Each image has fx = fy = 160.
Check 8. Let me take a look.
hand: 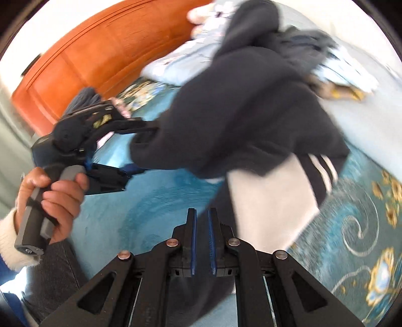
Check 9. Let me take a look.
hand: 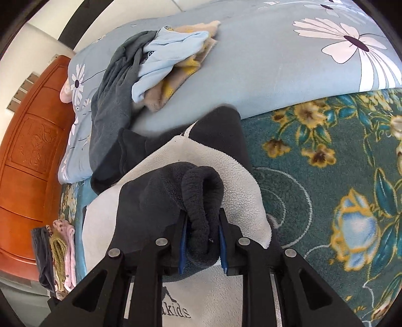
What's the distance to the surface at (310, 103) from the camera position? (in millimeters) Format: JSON {"estimate_mm": 152}
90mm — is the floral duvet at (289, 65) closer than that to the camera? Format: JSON {"estimate": false}
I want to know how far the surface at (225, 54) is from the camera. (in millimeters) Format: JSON {"estimate_mm": 207}
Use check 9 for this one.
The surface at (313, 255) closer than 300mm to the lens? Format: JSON {"estimate": true}
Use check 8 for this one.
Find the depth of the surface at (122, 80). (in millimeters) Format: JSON {"estimate_mm": 745}
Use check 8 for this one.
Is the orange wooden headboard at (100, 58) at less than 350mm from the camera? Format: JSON {"estimate": false}
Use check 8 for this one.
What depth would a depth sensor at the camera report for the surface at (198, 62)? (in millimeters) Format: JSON {"estimate_mm": 430}
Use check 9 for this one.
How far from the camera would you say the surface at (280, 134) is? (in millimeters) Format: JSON {"estimate_mm": 167}
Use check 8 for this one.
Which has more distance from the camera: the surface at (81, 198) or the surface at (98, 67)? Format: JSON {"estimate": "surface at (98, 67)"}
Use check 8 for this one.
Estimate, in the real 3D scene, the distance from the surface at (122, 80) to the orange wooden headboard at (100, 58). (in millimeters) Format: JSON {"estimate_mm": 224}
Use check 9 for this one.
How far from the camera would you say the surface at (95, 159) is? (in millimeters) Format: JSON {"estimate_mm": 272}
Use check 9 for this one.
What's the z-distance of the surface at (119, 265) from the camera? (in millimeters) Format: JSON {"estimate_mm": 58}
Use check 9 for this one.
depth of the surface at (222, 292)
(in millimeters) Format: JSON {"estimate_mm": 132}
